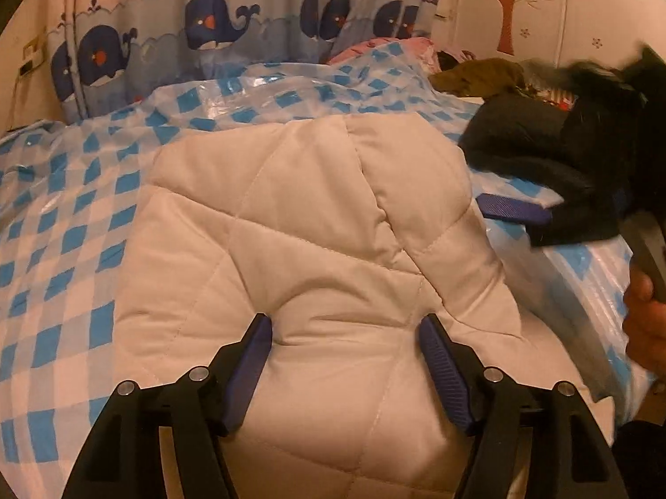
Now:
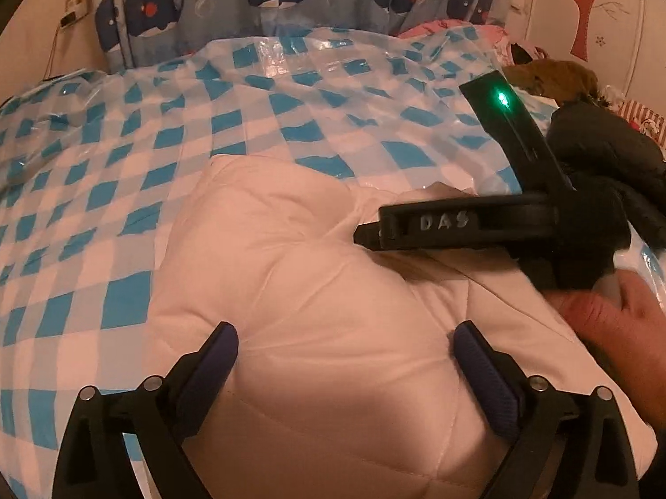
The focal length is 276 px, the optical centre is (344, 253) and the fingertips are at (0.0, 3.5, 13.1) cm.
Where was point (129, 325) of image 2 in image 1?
[103, 344]
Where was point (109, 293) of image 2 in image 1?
[93, 320]
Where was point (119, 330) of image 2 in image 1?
[97, 350]
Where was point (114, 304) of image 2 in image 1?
[97, 328]
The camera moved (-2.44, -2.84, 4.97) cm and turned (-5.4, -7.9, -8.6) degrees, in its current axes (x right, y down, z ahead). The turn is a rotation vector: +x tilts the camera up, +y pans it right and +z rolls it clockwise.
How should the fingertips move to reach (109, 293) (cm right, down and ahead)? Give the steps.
In image 1: (93, 320)
Lens distortion: too large to triangulate
Depth ≈ 18.9 cm
Right of the camera ≈ -22.4 cm
Down from the camera ≈ 3.8 cm
Offset = (right, down, depth) - fingertips = (-22.4, 3.8, 18.9) - (0.0, 3.5, 13.1) = (-22.4, 0.3, 5.8) cm
Would closing now pinch that exact spot? no
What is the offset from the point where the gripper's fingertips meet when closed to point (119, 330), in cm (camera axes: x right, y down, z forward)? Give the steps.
In image 1: (97, 350)
Lens distortion: too large to triangulate
Depth ≈ 16.6 cm
Right of the camera ≈ -18.8 cm
Down from the camera ≈ 6.5 cm
Offset = (right, down, depth) - fingertips = (-18.8, 6.5, 16.6) - (0.0, 3.5, 13.1) = (-18.8, 3.0, 3.5) cm
Would closing now pinch that exact spot? no
